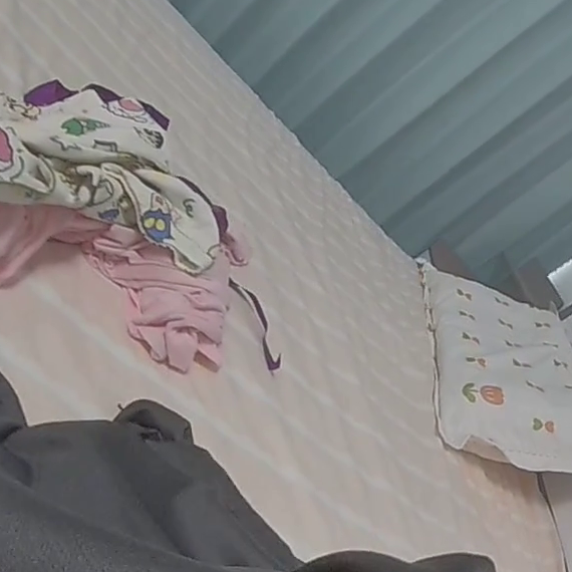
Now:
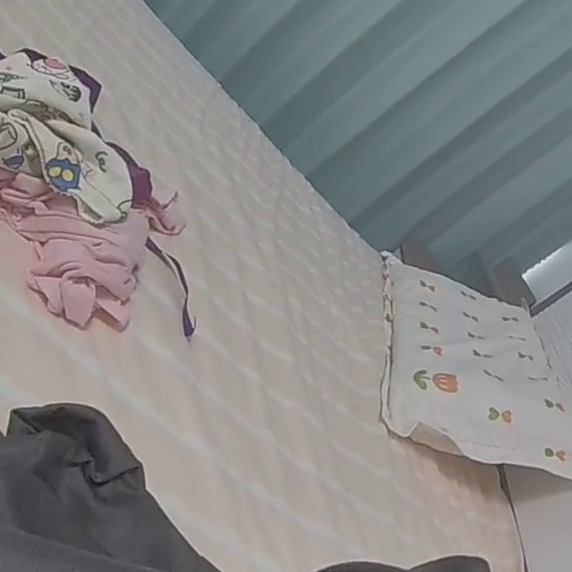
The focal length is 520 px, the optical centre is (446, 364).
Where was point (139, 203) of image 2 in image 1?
[221, 243]
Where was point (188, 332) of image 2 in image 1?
[272, 366]
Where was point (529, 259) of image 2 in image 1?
[554, 261]
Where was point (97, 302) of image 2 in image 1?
[197, 348]
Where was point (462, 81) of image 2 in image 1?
[490, 88]
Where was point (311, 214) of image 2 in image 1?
[353, 227]
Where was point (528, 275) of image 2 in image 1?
[553, 277]
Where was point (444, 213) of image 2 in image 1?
[470, 217]
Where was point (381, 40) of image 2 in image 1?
[412, 48]
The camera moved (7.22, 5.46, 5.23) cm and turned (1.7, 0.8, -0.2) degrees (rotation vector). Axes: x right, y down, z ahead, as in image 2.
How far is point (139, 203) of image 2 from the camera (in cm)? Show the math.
Same point in image 1: (221, 243)
Lens distortion: too large to triangulate
Depth ≈ 54.3 cm
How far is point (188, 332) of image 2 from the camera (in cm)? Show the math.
Same point in image 1: (272, 366)
Lens distortion: too large to triangulate
Depth ≈ 55.0 cm
